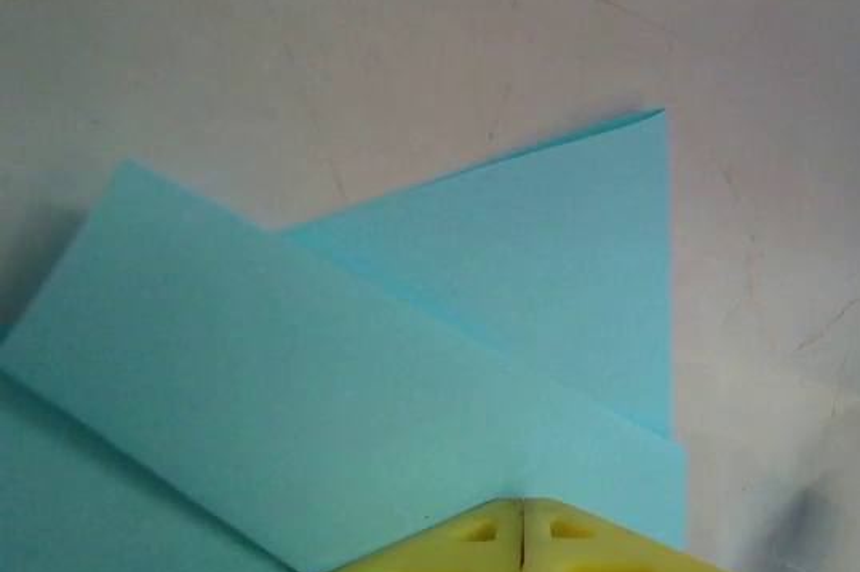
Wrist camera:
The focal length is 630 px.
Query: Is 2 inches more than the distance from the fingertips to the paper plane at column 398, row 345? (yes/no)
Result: yes
